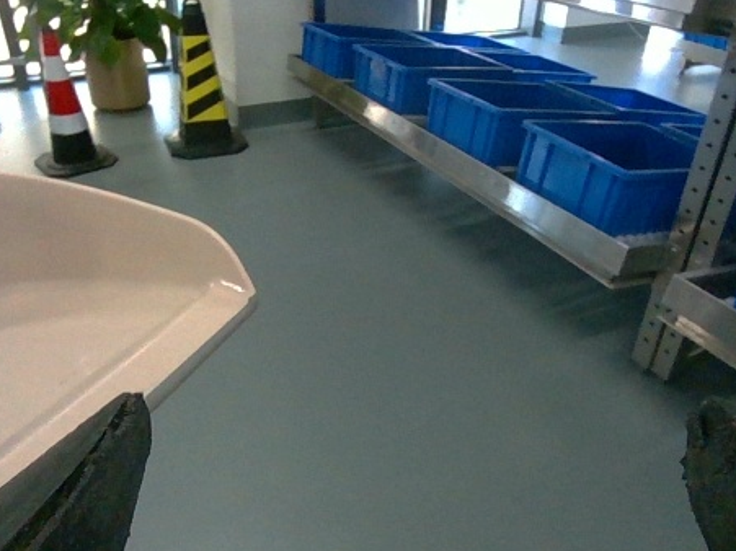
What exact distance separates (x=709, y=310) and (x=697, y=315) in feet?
0.11

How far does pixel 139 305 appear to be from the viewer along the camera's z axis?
27.4 centimetres

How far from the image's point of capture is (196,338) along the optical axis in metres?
0.25

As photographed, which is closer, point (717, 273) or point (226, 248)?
point (226, 248)

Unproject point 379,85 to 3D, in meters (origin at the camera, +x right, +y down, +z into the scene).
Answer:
(0.040, -0.674, 2.313)

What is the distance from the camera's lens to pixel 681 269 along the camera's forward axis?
145.9cm

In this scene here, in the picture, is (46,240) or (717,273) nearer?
(46,240)

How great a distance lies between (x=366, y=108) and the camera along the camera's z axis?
2.36 m

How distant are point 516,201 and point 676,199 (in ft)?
1.29

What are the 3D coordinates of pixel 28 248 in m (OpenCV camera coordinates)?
(-0.149, -0.012, 0.284)

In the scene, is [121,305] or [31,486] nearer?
[31,486]

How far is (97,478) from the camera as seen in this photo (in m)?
0.08

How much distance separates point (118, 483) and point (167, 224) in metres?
0.21

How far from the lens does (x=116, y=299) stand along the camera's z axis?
0.910 feet

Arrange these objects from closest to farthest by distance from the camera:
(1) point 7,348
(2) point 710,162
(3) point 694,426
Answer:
(3) point 694,426 < (1) point 7,348 < (2) point 710,162

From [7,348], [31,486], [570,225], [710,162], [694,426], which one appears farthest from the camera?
[570,225]

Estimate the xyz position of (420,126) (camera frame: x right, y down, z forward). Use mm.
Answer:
(170, -489, 2140)

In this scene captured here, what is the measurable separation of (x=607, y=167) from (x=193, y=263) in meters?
1.34

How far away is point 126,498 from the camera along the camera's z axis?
0.291 ft

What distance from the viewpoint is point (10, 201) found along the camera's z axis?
284mm

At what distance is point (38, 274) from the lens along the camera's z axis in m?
0.28

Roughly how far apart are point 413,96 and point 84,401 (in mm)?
2084

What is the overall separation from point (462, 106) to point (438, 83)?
5.13 inches
